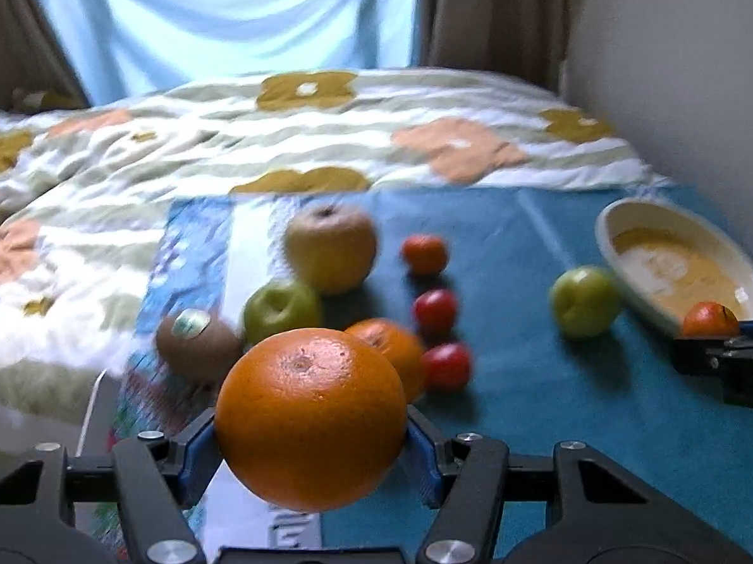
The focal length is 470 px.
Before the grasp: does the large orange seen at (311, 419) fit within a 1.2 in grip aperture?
No.

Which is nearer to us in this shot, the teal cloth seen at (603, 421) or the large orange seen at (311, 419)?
The large orange.

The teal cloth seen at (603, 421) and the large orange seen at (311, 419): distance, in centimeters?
25.0 cm.

